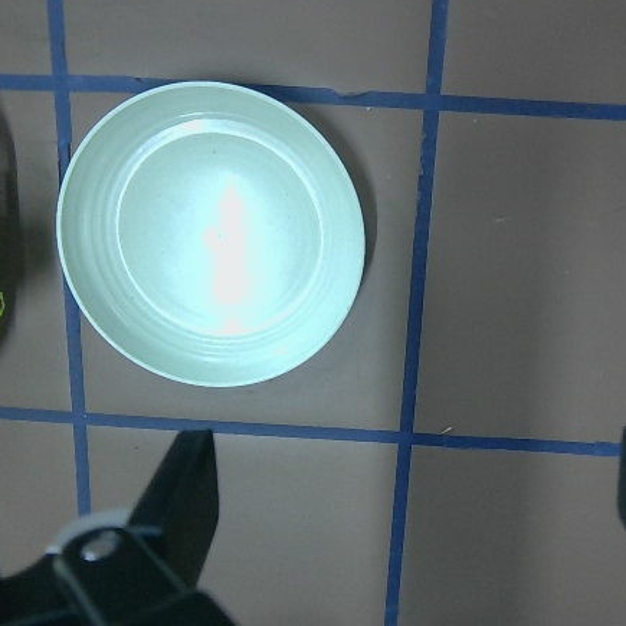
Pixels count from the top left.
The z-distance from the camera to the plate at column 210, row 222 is 44.4 cm.
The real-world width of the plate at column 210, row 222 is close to 19.4 cm.
